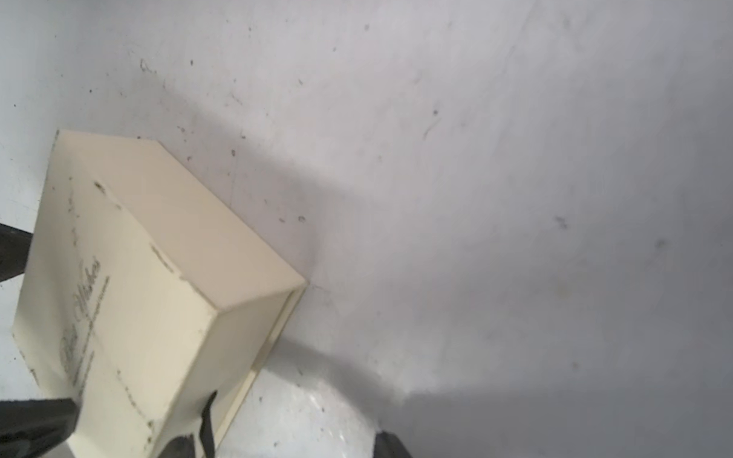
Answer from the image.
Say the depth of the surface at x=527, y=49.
I'd estimate 3.4 inches.
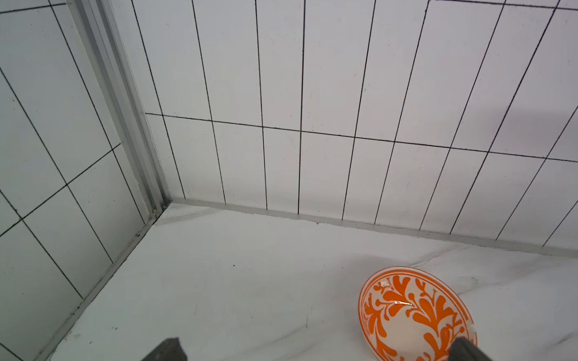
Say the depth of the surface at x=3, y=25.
I'd estimate 10.8 inches.
